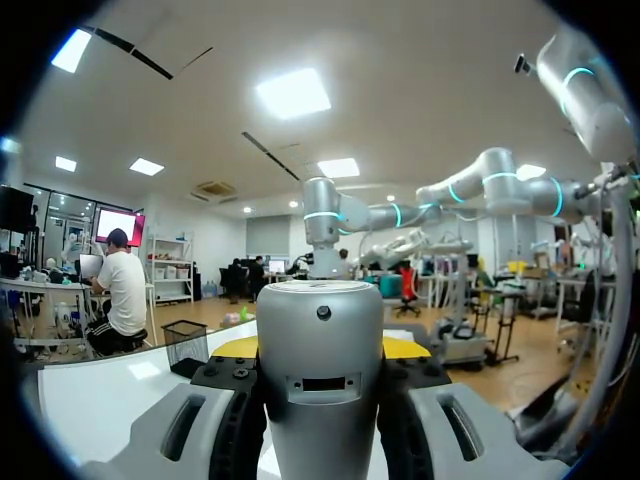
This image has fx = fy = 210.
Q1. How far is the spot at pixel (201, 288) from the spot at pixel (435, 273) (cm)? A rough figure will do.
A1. about 575 cm

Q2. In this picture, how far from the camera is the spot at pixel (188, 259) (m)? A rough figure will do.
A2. about 4.47 m

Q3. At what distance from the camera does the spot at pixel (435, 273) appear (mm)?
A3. about 4345 mm

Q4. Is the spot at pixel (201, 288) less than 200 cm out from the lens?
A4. no

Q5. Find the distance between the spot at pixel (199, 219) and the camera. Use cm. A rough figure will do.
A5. about 481 cm

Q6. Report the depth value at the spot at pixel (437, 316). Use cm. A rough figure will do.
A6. about 339 cm

